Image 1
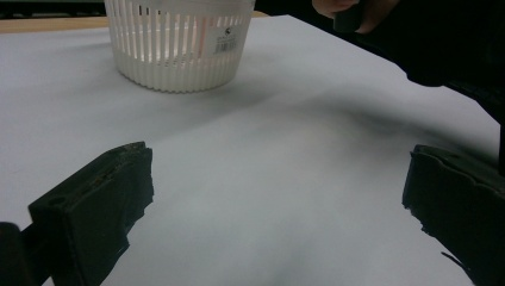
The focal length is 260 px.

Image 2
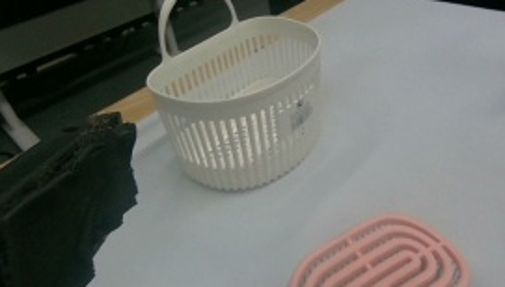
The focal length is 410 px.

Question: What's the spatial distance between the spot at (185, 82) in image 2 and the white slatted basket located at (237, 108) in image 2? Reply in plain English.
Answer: Roughly 9.3 cm.

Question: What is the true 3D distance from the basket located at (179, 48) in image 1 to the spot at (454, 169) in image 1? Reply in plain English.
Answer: Estimated: 23.1 cm.

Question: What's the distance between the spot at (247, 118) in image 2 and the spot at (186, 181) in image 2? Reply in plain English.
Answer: They're about 11.0 cm apart.

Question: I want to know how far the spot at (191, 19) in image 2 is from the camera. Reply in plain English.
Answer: I'd say 234.9 cm.

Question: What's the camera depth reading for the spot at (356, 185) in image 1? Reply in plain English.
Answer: Around 23.4 cm.

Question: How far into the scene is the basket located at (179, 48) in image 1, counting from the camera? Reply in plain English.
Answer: Estimated at 24.0 cm.

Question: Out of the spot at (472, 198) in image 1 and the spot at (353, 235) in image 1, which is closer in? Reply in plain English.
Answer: Pretty sure it's the spot at (472, 198) in image 1.

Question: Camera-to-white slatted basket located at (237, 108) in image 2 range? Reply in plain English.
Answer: Close to 30.0 cm.

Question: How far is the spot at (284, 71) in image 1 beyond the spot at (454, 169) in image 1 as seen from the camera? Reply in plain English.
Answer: The gap is 31.8 cm.

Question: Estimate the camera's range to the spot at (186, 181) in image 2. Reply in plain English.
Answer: 38.6 cm, roughly.

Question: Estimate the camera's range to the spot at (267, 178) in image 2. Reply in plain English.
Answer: Roughly 35.6 cm.

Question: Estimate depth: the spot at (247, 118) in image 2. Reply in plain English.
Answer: Somewhere near 30.8 cm.

